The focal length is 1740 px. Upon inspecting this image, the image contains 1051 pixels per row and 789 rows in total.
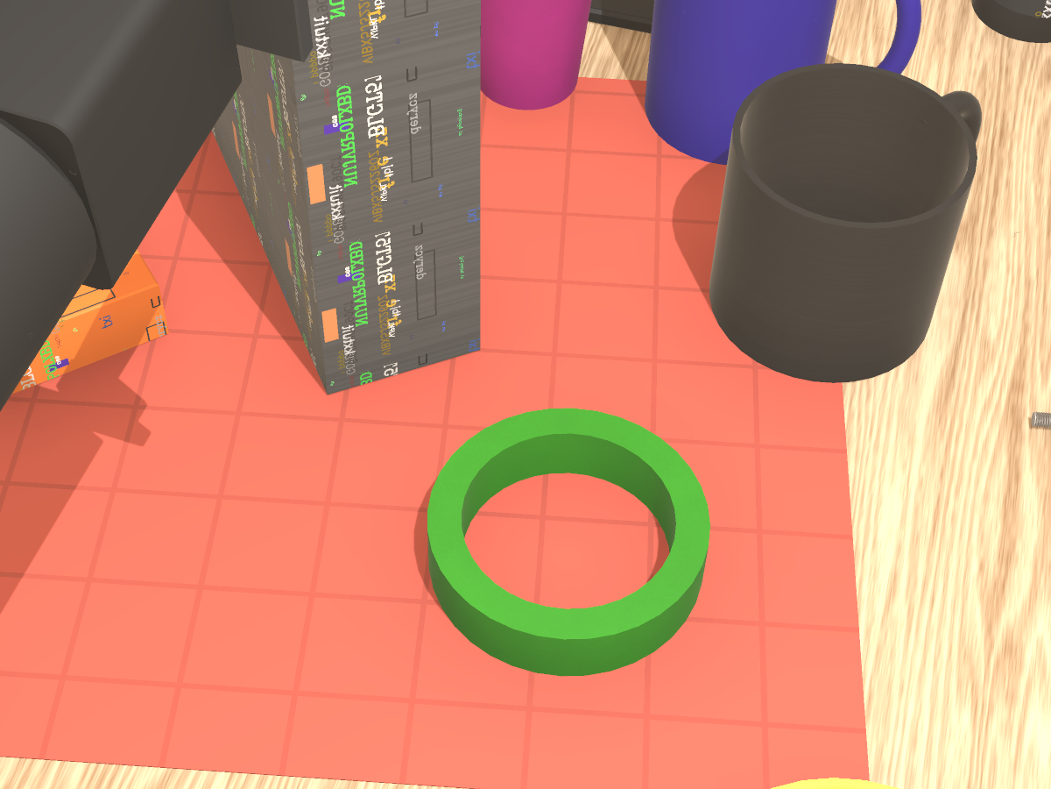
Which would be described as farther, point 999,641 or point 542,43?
point 542,43

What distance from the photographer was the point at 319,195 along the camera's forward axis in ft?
1.962

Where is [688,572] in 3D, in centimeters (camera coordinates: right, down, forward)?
(5.6, 6.2, 60.0)

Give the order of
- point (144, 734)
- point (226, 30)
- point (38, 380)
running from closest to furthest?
point (226, 30) → point (144, 734) → point (38, 380)

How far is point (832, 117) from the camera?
698 mm

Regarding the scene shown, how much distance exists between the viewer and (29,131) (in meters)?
0.328

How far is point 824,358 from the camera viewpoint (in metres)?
0.677

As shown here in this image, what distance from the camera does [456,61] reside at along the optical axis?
578 millimetres

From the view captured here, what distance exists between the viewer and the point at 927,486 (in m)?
0.657

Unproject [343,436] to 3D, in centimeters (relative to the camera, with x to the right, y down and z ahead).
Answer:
(-7.0, 1.6, 66.6)

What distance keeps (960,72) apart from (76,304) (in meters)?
0.419

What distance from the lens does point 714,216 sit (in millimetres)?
747

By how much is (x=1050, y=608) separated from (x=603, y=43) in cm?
34.8

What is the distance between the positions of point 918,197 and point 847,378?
8.2cm

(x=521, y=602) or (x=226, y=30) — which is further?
(x=521, y=602)

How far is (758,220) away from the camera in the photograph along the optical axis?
644 mm

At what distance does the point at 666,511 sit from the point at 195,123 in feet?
0.981
